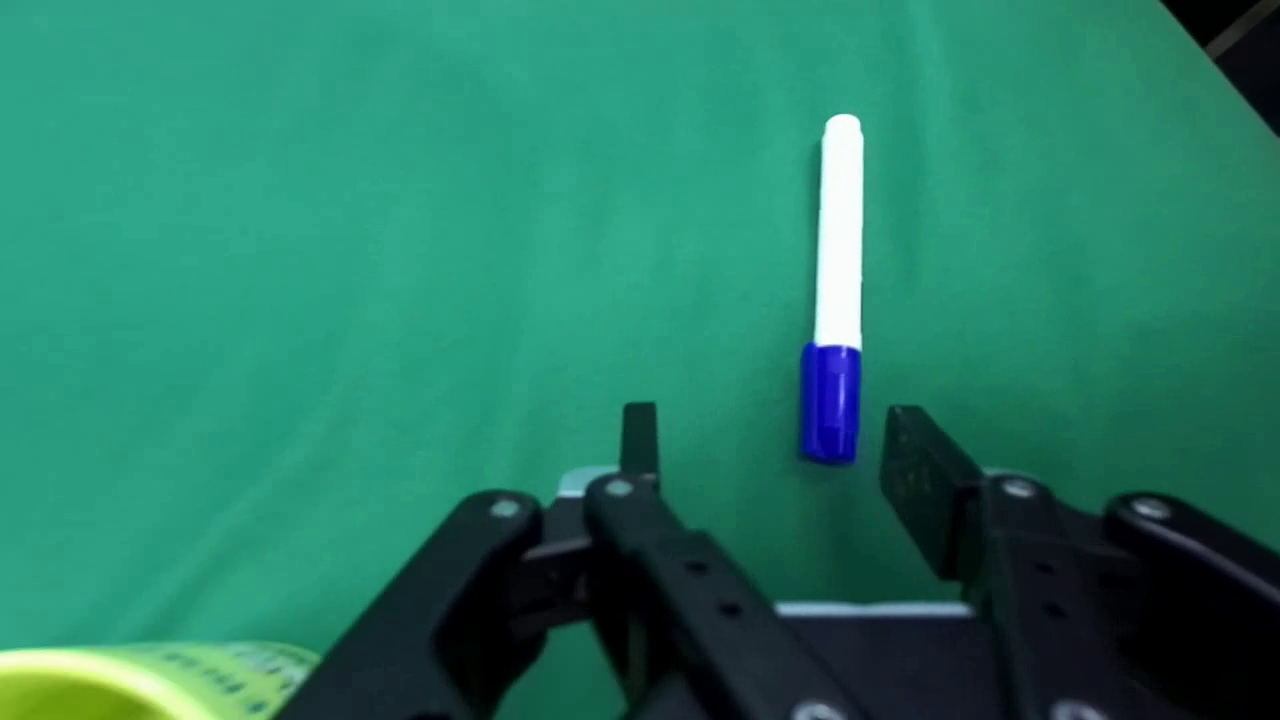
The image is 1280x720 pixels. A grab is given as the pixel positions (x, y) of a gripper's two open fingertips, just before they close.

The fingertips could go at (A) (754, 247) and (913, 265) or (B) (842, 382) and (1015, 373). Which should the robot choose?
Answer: A

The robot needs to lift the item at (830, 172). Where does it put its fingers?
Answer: [[785, 276], [882, 292]]

